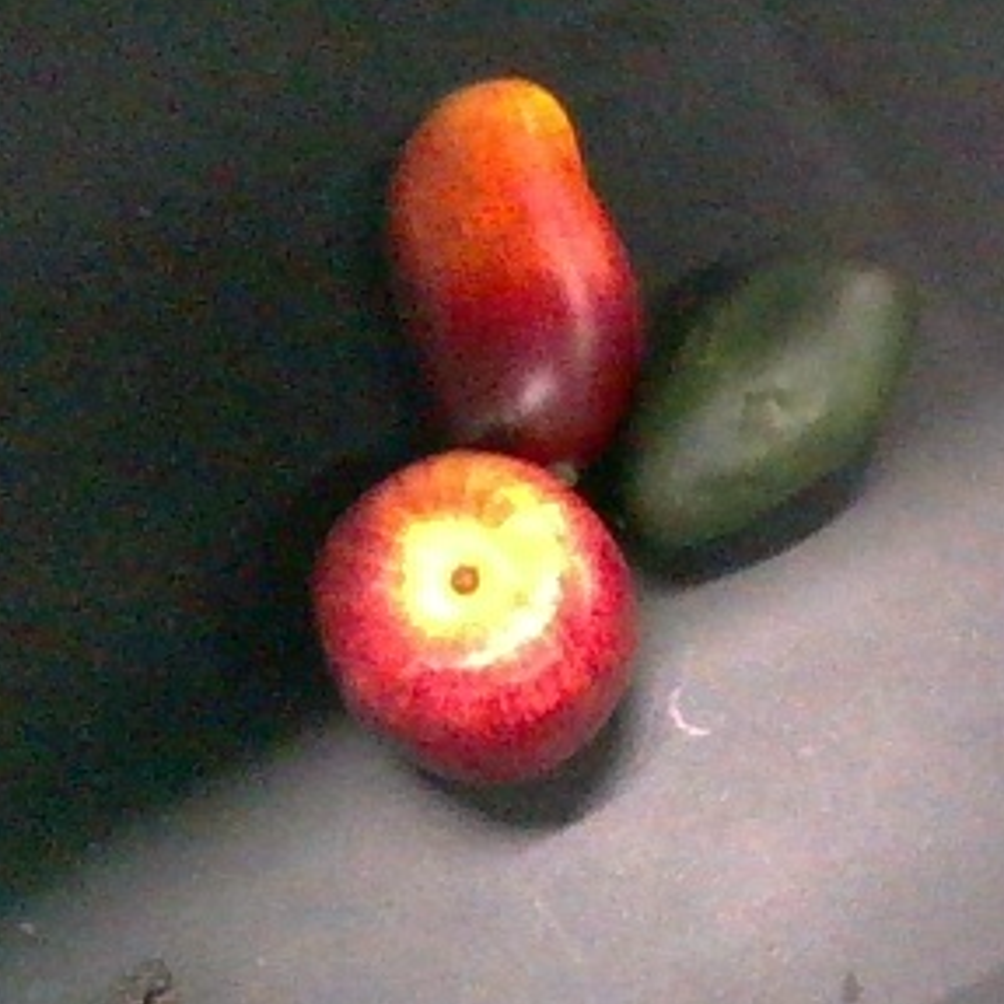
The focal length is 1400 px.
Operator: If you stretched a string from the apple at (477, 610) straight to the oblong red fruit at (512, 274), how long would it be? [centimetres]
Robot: Straight-line distance, the apple at (477, 610) to the oblong red fruit at (512, 274): 9.7 centimetres.
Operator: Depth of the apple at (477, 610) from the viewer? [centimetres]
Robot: The depth of the apple at (477, 610) is 30.3 centimetres.
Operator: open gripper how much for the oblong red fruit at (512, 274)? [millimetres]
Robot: The real-world width of the oblong red fruit at (512, 274) is close to 60 millimetres.
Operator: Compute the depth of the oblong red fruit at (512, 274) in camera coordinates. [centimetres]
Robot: Relative to the camera, the oblong red fruit at (512, 274) sits at a depth of 34.6 centimetres.
